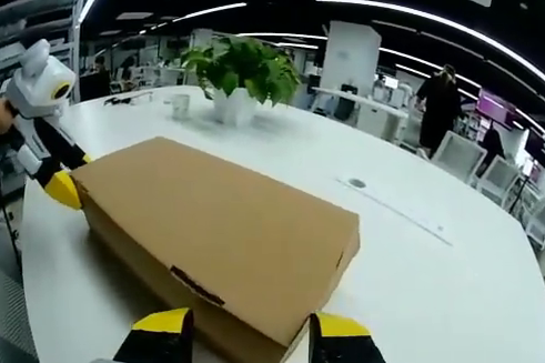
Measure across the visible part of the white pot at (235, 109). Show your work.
Actual size ≈ 13.3 cm
Opposite edges: (215, 110), (256, 105)
Size in the image = √((256 − 215)² + (110 − 105)²) = 41 px
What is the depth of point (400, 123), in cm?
272.9
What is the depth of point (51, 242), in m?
0.239
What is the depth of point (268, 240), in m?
0.152
